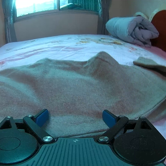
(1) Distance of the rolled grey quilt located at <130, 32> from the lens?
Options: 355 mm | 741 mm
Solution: 741 mm
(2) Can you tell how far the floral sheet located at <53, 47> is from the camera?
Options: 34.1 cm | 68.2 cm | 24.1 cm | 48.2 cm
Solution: 48.2 cm
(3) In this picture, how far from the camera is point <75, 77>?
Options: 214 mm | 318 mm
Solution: 214 mm
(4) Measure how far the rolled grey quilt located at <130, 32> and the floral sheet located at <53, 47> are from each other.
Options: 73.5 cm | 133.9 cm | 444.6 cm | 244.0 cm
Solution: 73.5 cm
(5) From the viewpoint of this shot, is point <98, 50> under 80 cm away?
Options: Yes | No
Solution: Yes
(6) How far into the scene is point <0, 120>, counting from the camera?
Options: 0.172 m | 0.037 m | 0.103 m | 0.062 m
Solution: 0.103 m
